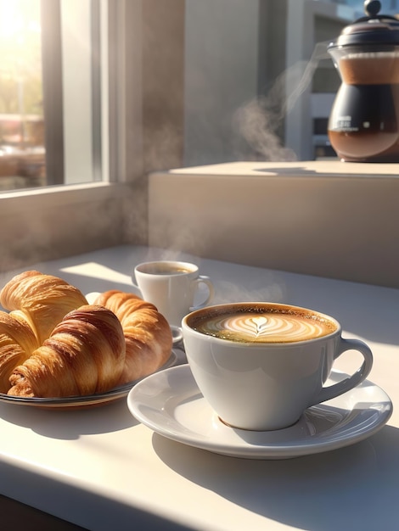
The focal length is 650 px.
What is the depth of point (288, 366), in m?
0.500
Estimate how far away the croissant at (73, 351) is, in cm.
56.5
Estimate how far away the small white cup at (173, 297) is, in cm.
89.2
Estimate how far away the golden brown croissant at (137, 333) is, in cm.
64.8
